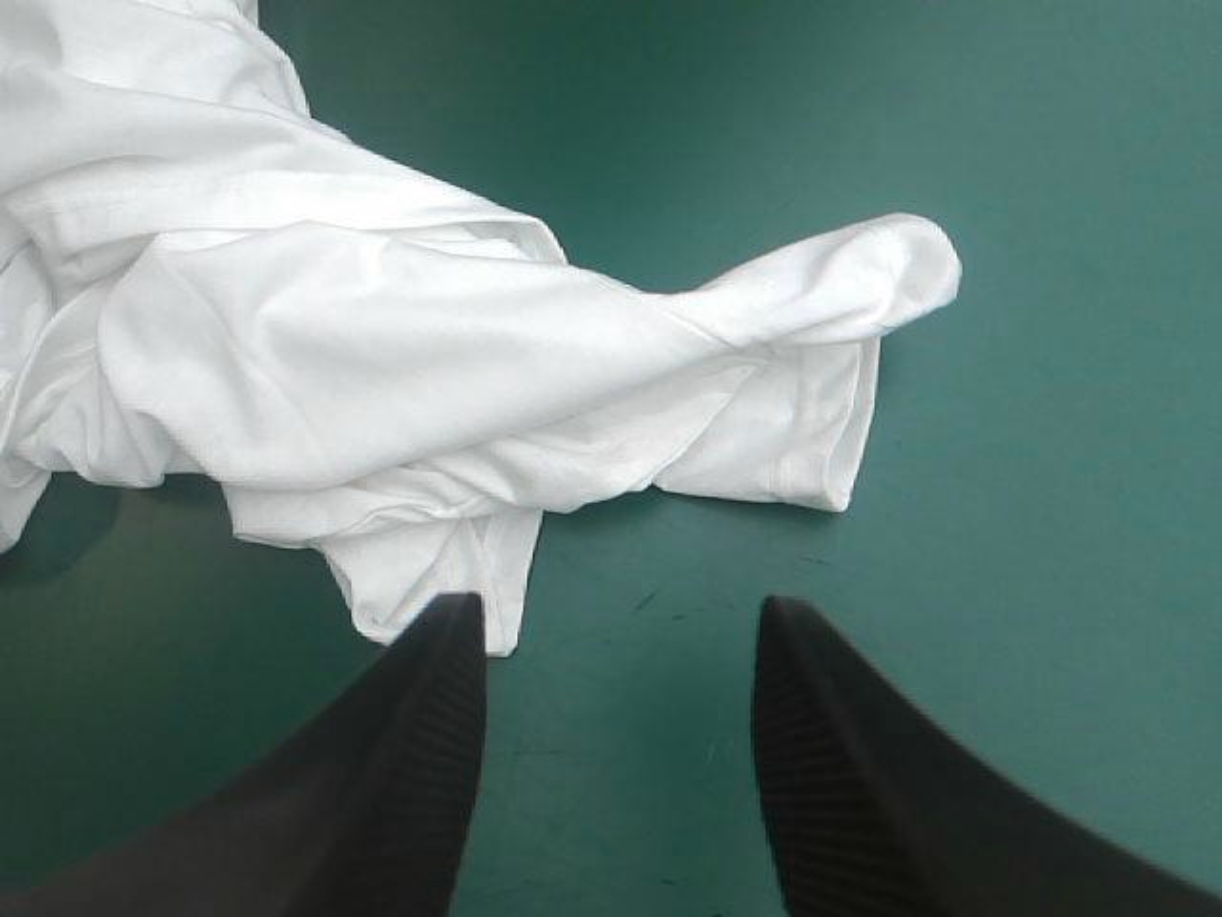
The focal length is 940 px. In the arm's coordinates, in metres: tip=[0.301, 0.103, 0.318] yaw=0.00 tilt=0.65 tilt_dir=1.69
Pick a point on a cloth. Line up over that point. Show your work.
Cloth: pixel (249, 300)
Where the gripper would land: (666, 676)
Offset right in the image ≈ -0.150 m
Offset up in the image ≈ 0.129 m
Image right, in the arm's axes = (cos(yaw), sin(yaw)) = (cos(0.00), sin(0.00)) = (1.000, 0.000)
Image up, in the arm's axes = (-sin(yaw), cos(yaw)) = (0.000, 1.000)
Move = offset right × image right + offset up × image up = -0.150 × (1.000, 0.000) + 0.129 × (0.000, 1.000) = (-0.150, 0.129) m
Target = tip + move = (0.301, 0.103) + (-0.150, 0.129) = (0.151, 0.232) m
Distance to move = √((-0.150)² + 0.129²) = 0.198 m
Lined up before the move (within 0.02 m)? 0.198 ≥ 0.02, so no
